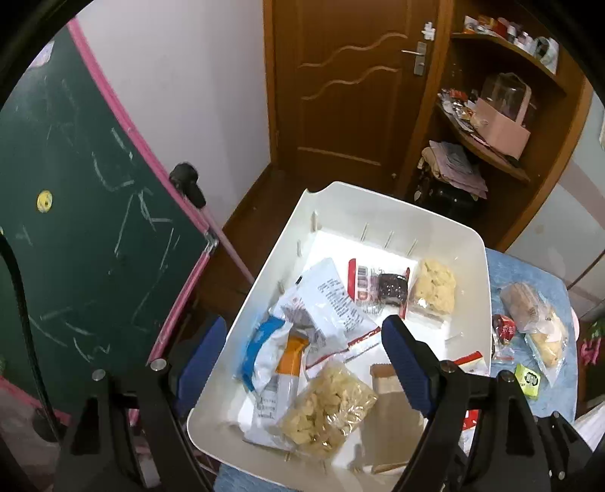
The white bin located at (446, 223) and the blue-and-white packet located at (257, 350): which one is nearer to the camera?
blue-and-white packet
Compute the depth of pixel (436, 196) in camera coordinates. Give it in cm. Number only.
90.1
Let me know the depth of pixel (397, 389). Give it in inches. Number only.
8.1
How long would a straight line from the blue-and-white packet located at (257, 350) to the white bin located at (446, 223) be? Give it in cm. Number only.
26.6
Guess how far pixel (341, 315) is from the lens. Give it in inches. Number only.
8.7
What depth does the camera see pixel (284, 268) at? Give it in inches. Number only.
10.4
